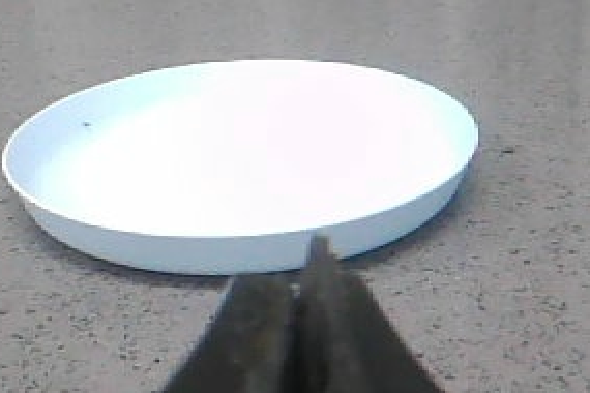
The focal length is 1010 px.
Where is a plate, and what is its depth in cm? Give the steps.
Pixel: (197, 170)
Endpoints: (12, 182), (472, 151)
Apparent span = sqrt((472 - 12)^2 + (182 - 151)^2) = 461 px
Actual span: about 17.3 cm
Distance from the camera = focal length * actual span / apparent span = 1010 * 17.3 / 461 = 37.9 cm
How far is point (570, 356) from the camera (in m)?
0.284
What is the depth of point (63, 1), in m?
0.712
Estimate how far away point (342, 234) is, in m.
0.328
